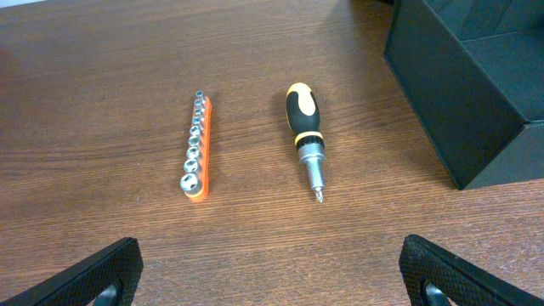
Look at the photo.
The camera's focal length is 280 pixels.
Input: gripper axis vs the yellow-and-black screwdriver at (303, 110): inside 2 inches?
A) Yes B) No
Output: A)
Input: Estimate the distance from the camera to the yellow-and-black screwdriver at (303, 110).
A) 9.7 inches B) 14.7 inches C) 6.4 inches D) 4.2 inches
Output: A)
